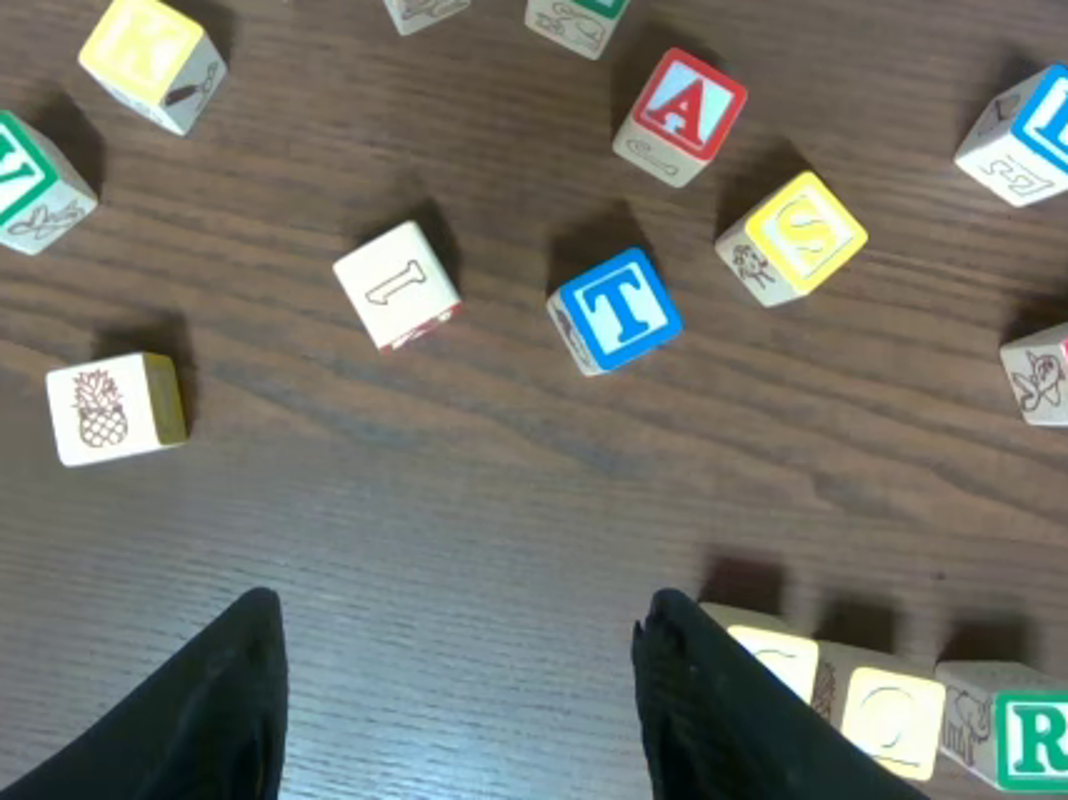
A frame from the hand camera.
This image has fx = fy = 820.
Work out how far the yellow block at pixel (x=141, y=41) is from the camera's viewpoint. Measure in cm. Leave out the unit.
25.6
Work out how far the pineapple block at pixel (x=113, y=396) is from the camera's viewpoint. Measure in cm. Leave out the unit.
24.7
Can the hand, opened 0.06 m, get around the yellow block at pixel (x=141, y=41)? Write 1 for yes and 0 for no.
1
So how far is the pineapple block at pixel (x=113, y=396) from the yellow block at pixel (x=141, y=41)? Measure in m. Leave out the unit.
0.113
